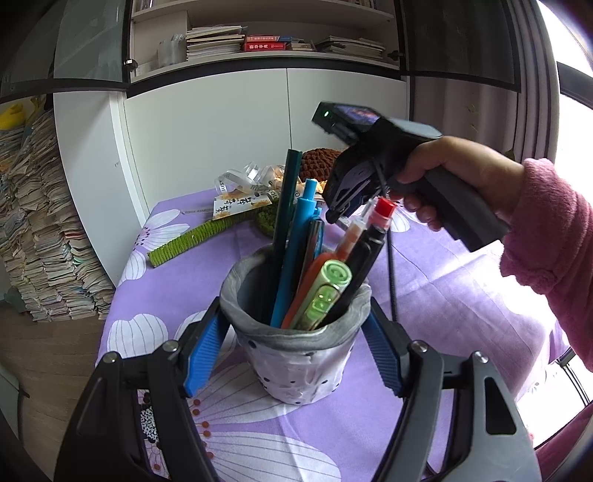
Q: Report the point-to-point distance between point [168, 141] and point [327, 423].
A: 732 millimetres
B: 1436 millimetres
A: A
Q: Is point [199, 195] set back farther from the camera than point [288, 283]?
A: Yes
B: No
A: A
Q: Let me know the depth of point [327, 423].
A: 199 millimetres
B: 549 millimetres
C: 330 millimetres
D: 120 millimetres
A: D
Q: Length of the straight line joining point [288, 283] and point [363, 144]?
A: 135 millimetres
B: 72 millimetres
A: A
Q: Which would the camera see as farther away: point [168, 141] or point [429, 222]?
A: point [168, 141]
B: point [429, 222]
A: A
Q: For this image, determine the depth of point [363, 144].
A: 174 millimetres
B: 83 millimetres
A: A
